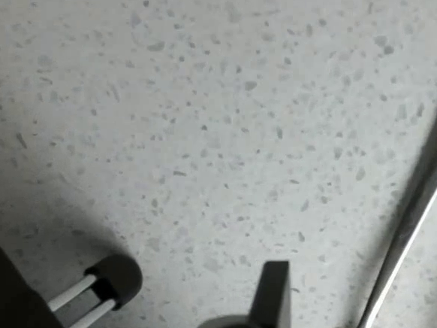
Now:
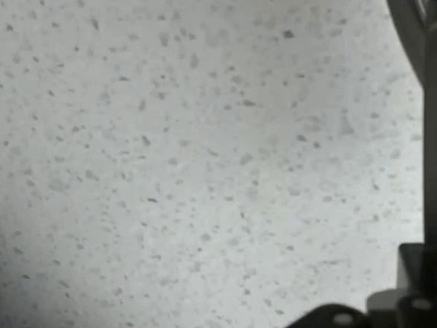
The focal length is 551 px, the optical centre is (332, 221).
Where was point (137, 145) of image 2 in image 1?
[293, 240]
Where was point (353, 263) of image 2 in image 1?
out of view
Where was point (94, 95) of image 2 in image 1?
[264, 192]
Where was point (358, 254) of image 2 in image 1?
out of view
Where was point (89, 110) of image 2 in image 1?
[257, 204]
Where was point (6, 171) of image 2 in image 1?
[170, 246]
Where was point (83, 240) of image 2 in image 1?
hidden
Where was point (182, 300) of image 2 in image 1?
out of view
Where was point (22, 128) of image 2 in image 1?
[194, 212]
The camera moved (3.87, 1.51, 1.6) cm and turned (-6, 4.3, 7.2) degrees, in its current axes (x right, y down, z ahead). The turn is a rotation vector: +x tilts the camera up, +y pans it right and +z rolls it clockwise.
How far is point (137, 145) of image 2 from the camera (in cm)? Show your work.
Same point in image 1: (293, 240)
Lens distortion: small
With the camera's turn undone = (293, 240) rotated by (6, -4.3, -7.2) degrees = (250, 190)
Shift in x = 250 - 137 = 113 px
Pixels from centre = 250 - 332 = -82 px
Depth = (focal length × move right - pixels from centre × move ahead) / shift = (551 × 3.87 - (-82) × 1.6) / 113 = (2132.37 - (-131.2)) / 113 = 2263.57 / 113 = 20.0 cm
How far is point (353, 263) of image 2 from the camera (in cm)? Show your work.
Same point in image 1: out of view, so can't triangulate
Depth ≈ 21.8 cm
